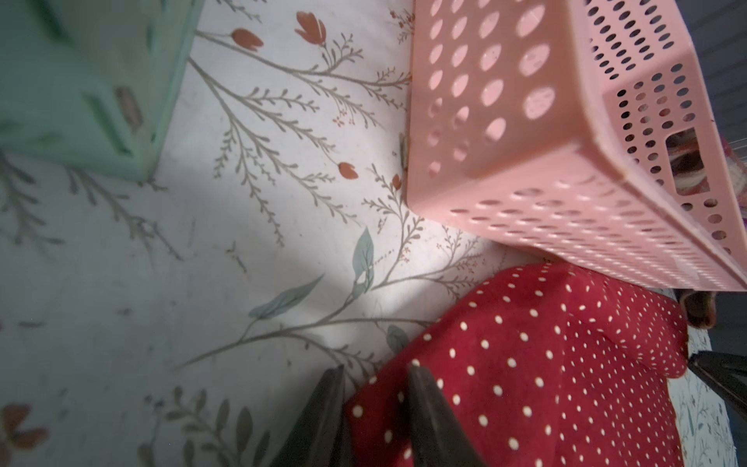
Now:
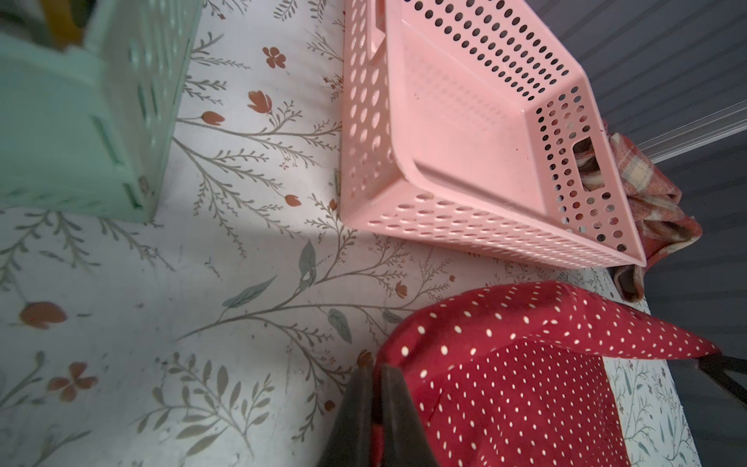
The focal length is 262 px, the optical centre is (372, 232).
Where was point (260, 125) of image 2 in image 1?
[310, 60]
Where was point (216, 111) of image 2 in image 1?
[252, 30]
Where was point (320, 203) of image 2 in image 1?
[381, 178]
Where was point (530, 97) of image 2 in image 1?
[613, 75]
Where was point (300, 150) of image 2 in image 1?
[360, 102]
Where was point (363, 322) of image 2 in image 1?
hidden
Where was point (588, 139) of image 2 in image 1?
[690, 131]
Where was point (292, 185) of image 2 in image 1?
[348, 150]
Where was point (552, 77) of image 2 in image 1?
[650, 50]
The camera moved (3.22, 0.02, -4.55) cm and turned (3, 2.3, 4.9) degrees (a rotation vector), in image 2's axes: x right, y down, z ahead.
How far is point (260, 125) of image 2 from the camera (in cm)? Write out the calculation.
In image 1: (310, 60)
Lens distortion: small, but non-square pixels can throw off triangulation
Depth ≈ 16.5 cm
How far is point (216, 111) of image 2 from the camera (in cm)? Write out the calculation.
In image 1: (252, 30)
Lens distortion: small, but non-square pixels can throw off triangulation
Depth ≈ 15.2 cm
